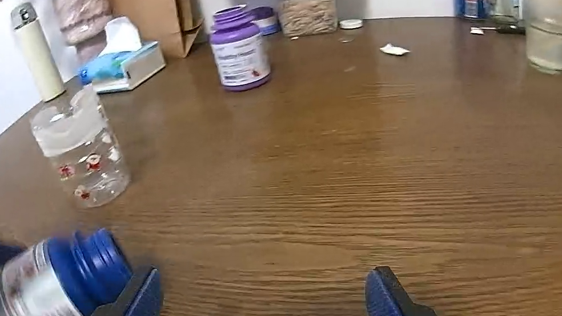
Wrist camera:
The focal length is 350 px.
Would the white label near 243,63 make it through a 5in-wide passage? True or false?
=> True
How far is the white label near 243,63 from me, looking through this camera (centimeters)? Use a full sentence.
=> In this image, the depth of the white label near 243,63 is roughly 39.8cm.
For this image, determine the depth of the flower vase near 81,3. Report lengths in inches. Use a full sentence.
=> In this image, the depth of the flower vase near 81,3 is roughly 23.8in.
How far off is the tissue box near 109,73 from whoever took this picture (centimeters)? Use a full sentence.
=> The tissue box near 109,73 sits 53.0cm from the camera.
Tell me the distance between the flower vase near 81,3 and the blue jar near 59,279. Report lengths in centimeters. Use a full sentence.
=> The distance from the flower vase near 81,3 to the blue jar near 59,279 is 69.0cm.
